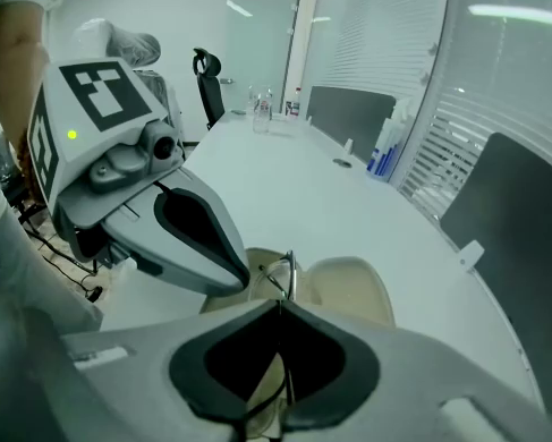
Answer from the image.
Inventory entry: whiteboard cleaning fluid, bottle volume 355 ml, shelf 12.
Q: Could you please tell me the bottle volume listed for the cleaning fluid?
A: The listed bottle volume is 355 ml.
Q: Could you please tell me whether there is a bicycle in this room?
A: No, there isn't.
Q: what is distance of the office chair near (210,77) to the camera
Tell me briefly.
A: 76.9 centimetres from the camera.
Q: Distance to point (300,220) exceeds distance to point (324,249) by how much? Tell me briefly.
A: Roughly 4.3 centimetres.
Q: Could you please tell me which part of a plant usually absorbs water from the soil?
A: The roots.
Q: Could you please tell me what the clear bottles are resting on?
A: The clear bottles are on the long white table.
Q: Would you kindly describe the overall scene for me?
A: This looks like a meeting room with a long white table, dark chairs and glass walls with blinds. Gripper devices are in the foreground, one of them marked with black-and-white square patterns. An open beige container sits near the grippers.
